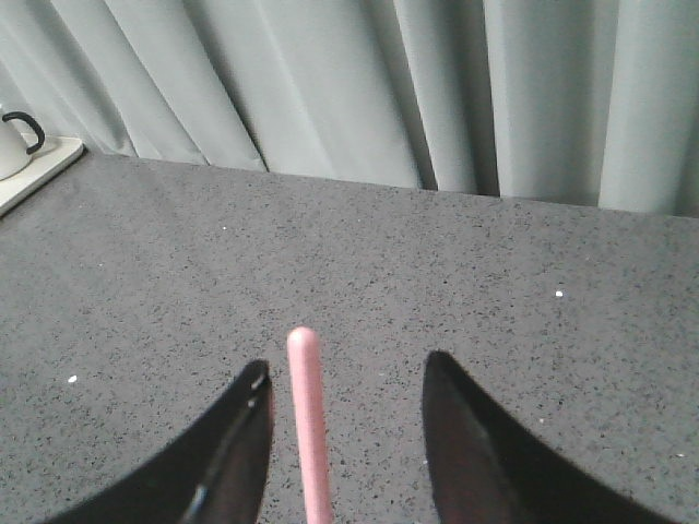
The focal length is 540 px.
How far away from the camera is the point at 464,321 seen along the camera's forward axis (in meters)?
0.40

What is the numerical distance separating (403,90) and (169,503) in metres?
0.46

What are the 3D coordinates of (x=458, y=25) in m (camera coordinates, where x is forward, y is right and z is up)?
(0.428, 0.089, 0.177)

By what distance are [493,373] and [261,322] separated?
19.3 cm

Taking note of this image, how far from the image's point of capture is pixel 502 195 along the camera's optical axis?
20.12 inches

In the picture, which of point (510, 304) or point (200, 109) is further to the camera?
point (200, 109)

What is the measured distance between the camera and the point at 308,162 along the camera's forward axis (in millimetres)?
585

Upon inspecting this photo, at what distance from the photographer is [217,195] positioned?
0.62 metres

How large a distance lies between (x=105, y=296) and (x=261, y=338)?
0.643ft

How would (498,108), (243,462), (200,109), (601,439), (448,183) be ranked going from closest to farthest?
(243,462) → (601,439) → (498,108) → (448,183) → (200,109)

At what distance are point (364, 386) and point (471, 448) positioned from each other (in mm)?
306

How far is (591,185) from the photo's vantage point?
18.34 inches

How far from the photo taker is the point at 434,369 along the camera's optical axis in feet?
0.34

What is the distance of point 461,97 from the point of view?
0.47 metres

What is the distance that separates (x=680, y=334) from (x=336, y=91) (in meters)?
0.33

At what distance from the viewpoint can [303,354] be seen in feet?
0.35

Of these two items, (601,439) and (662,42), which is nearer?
(601,439)

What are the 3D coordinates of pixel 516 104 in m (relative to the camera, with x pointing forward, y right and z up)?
(0.436, 0.137, 0.117)

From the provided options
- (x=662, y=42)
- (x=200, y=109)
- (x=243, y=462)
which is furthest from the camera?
(x=200, y=109)

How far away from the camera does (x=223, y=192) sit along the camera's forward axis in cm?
62.2

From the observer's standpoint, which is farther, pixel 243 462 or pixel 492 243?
pixel 492 243

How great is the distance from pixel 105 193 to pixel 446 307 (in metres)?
0.49

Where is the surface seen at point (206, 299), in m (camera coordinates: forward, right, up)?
(0.490, -0.127, -0.046)
